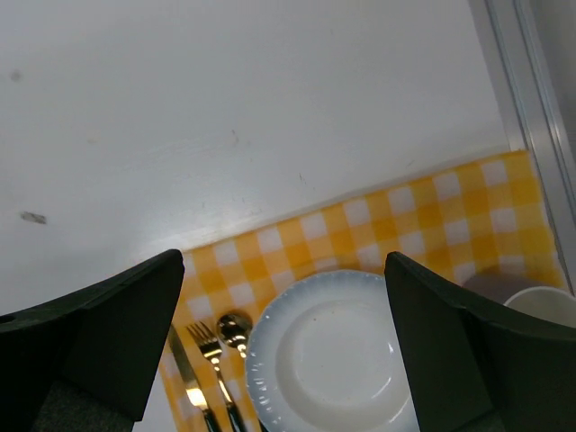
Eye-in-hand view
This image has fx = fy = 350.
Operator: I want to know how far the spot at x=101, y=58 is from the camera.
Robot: The camera is 40.1 centimetres from the spot at x=101, y=58.
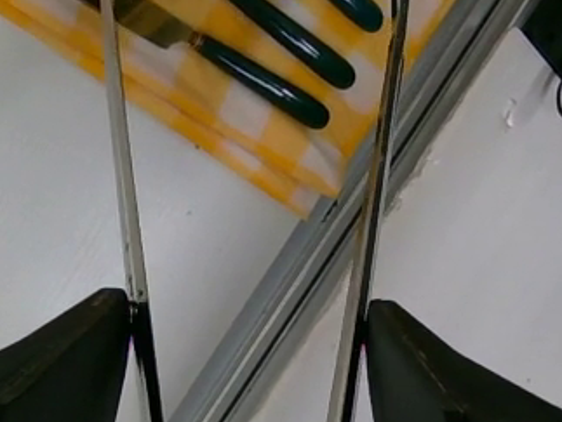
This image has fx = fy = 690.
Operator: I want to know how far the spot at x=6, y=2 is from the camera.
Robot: The camera is 28.2 centimetres from the spot at x=6, y=2.
